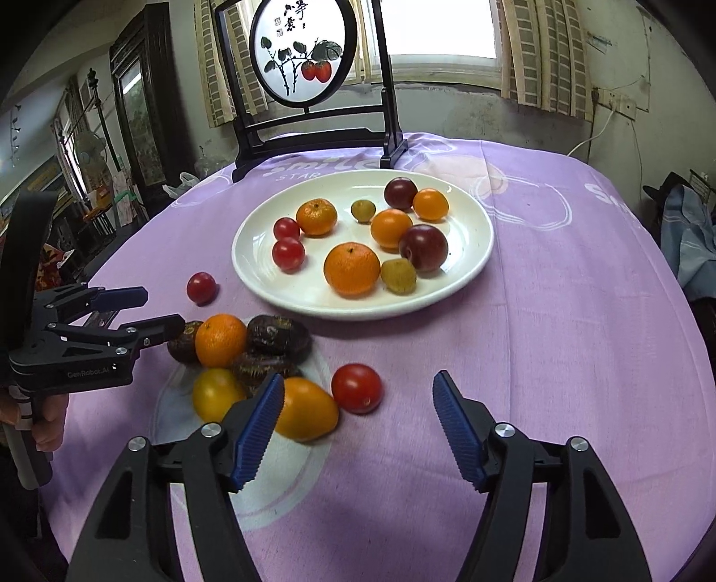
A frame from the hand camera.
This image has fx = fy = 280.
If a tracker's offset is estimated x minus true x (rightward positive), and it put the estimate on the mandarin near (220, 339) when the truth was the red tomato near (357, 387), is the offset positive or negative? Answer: negative
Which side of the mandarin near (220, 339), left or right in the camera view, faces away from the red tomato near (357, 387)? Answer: left
